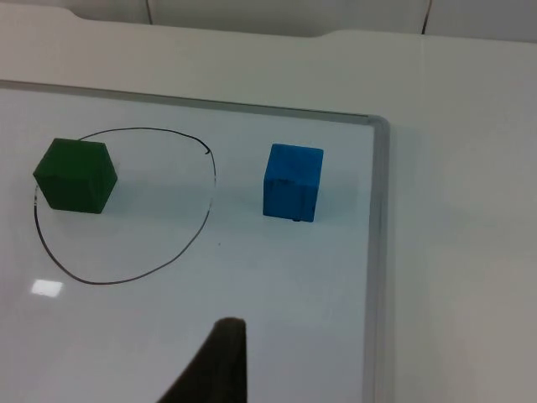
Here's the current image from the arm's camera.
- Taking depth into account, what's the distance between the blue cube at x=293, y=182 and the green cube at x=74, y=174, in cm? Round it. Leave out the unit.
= 20
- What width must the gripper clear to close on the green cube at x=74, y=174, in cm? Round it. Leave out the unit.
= 8
